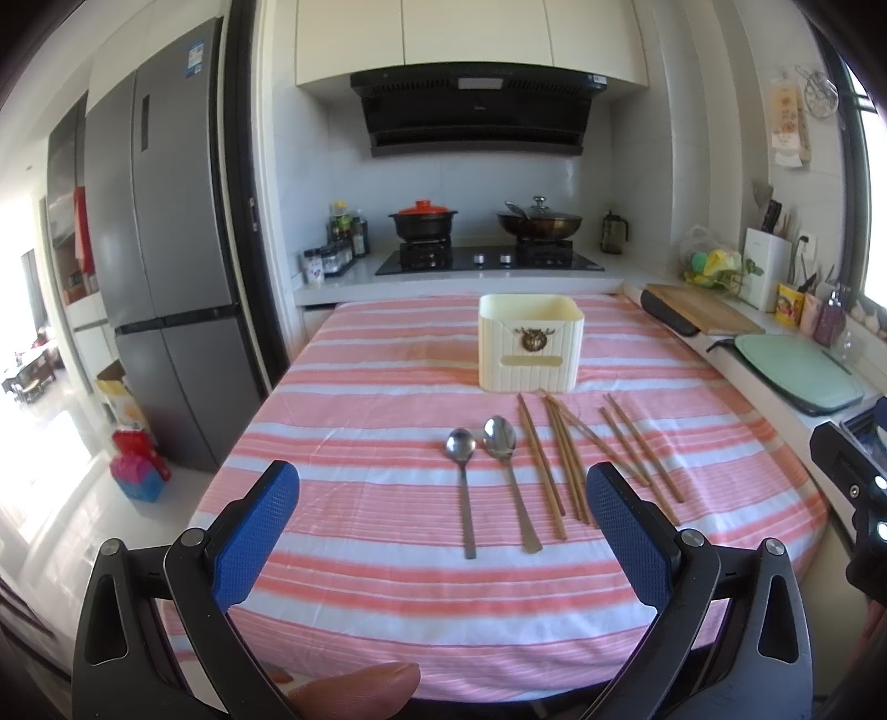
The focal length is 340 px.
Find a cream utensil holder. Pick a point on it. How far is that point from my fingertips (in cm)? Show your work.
Where the fingertips would meet: at (440, 455), depth ≈ 13.1 cm
Cream utensil holder: at (528, 336), depth ≈ 48.4 cm
Ahead = object depth − fingertip depth = 48.4 − 13.1 = 35.3 cm
Right of the fingertips ≈ 12.6 cm
Down from the fingertips ≈ -7.8 cm
Total distance = √(ahead² + right² + down²) = √(35.3² + 12.6² + (-7.8)²) = 38.3 cm
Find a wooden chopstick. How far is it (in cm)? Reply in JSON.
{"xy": [679, 496], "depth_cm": 31.3}
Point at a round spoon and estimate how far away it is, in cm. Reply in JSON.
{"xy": [460, 446], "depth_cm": 41.5}
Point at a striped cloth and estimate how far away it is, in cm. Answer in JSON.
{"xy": [367, 578], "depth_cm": 27.1}
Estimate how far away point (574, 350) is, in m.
0.491
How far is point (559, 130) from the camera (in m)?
1.067
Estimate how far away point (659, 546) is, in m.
0.063
